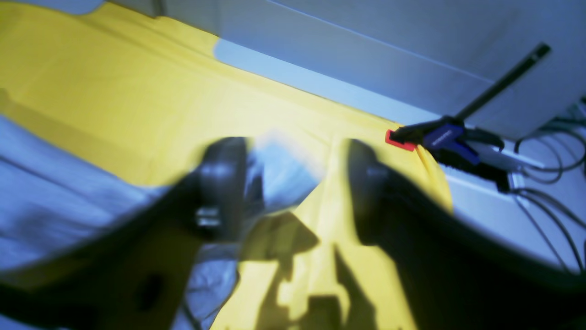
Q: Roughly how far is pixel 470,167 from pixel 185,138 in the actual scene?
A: 0.501 m
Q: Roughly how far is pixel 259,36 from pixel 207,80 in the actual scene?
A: 0.129 m
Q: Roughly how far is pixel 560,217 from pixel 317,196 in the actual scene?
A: 0.460 m
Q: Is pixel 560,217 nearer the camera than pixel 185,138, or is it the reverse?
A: pixel 185,138
